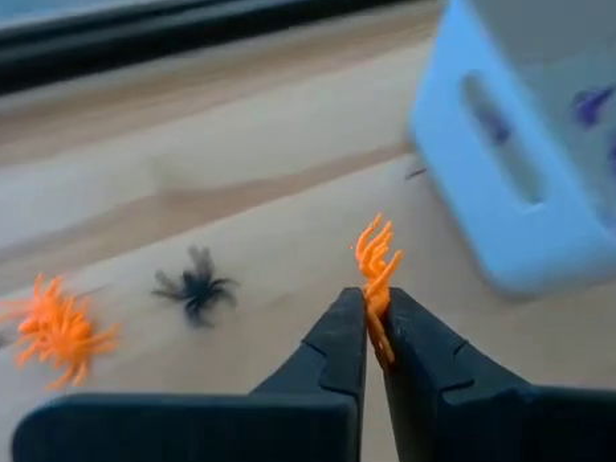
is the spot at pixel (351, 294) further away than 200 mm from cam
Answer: no
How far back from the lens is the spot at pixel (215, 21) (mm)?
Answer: 226 mm
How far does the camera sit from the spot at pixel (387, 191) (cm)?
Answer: 21.6 cm
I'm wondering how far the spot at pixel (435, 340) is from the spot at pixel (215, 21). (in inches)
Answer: 8.3 in
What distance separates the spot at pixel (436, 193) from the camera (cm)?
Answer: 21.9 cm
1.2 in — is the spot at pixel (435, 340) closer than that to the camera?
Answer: no
